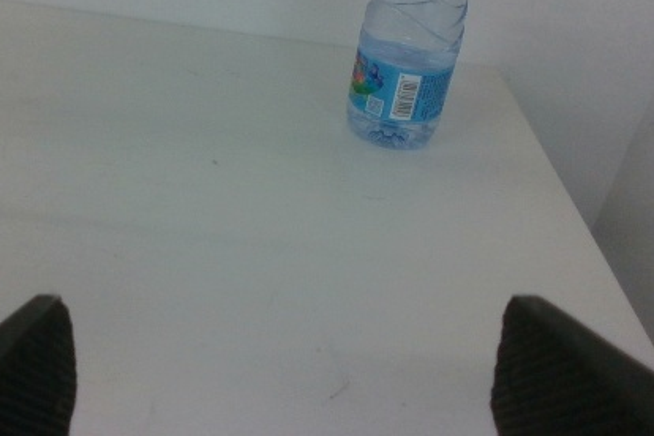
The bottle near column 413, row 26 is at a depth of 17.6 inches.
The sideways correction needed to align the end effector with the bottle near column 413, row 26 is 3.6 inches to the right.
